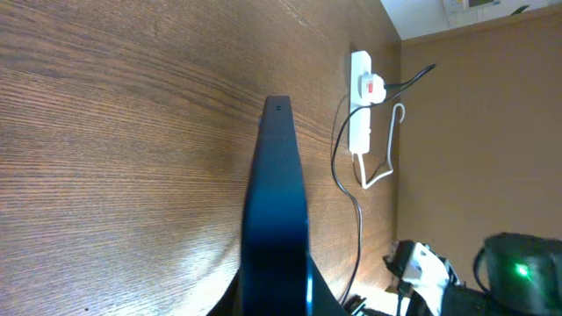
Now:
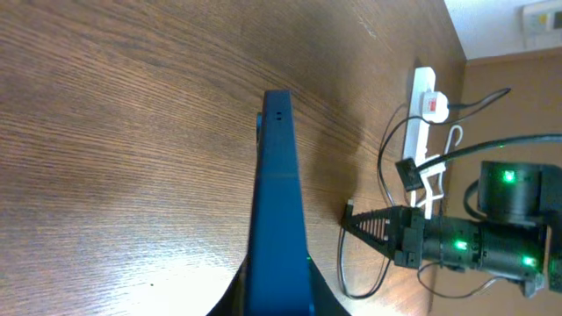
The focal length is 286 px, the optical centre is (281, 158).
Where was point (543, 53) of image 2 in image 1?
[465, 30]
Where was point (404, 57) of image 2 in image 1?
[338, 43]
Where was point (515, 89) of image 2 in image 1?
[446, 65]
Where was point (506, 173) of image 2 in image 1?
moved
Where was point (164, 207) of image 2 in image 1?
[90, 226]
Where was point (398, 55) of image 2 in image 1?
[332, 42]
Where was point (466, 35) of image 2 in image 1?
[397, 16]
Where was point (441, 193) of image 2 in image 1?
[390, 169]
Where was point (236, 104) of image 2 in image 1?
[160, 108]
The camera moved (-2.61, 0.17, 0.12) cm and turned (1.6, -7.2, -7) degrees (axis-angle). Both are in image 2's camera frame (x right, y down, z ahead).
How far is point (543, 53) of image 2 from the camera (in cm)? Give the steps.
Same point in image 1: (465, 30)
Lens distortion: small
Without the rotation = (465, 30) rotated by (-1.6, 7.2, 7) degrees = (534, 55)
Disparity in x = 534 - 543 = -9 px, too small to triangulate
Depth ≈ 77.3 cm
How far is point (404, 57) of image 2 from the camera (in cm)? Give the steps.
Same point in image 1: (338, 43)
Lens distortion: small
Without the rotation = (338, 43) rotated by (-1.6, 7.2, 7) degrees = (389, 58)
Disparity in x = 389 - 404 = -15 px
Pixels from centre = 389 - 281 = 108 px
Depth = (focal length * move right - pixels from centre * move ahead) / disparity = (286 * (-2.61) - 108 * 0.12) / (-15) = (-746.46 - 12.96) / (-15) = -759.42 / (-15) = 50.6 cm
